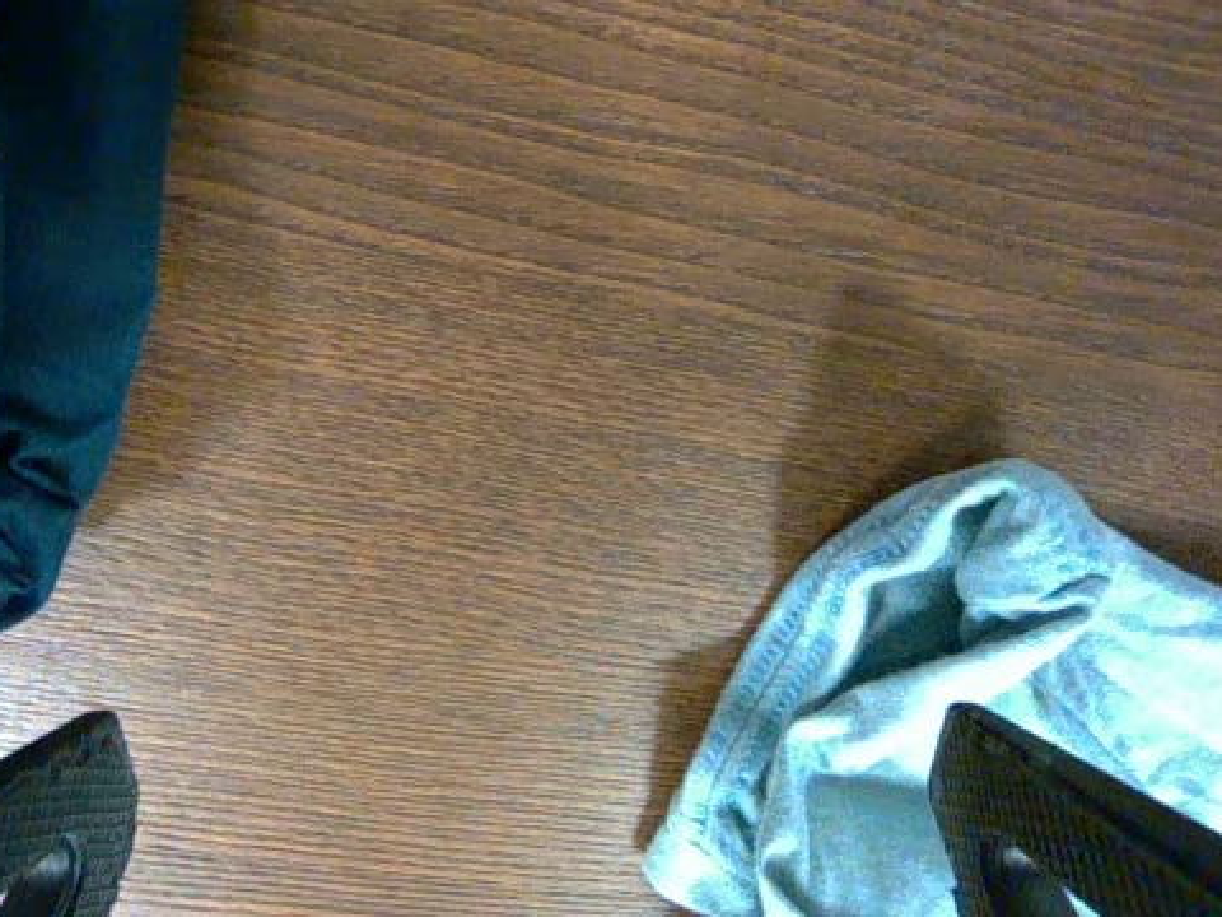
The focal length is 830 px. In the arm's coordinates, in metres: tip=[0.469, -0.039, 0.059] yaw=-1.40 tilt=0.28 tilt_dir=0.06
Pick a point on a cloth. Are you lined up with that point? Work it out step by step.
Cloth: pixel (981, 599)
Where the gripper would land: (527, 572)
Error right in the image ≈ 0.081 m
Error up in the image ≈ -0.001 m
Image right, in the arm's axes = (cos(yaw), sin(yaw)) = (cos(-1.40), sin(-1.40)) = (0.170, -0.985)
Image up, in the arm's axes = (-sin(yaw), cos(yaw)) = (0.985, 0.170)
Move = error right × image right + error up × image up = 0.081 × (0.170, -0.985) + (-0.001) × (0.985, 0.170) = (0.013, -0.080) m
Goal = tip + move = (0.469, -0.039) + (0.013, -0.080) = (0.482, -0.119) m
Length of the move = √(0.013² + (-0.080)²) = 0.081 m
Lined up (within 0.02 m)? 0.081 ≥ 0.02, so no
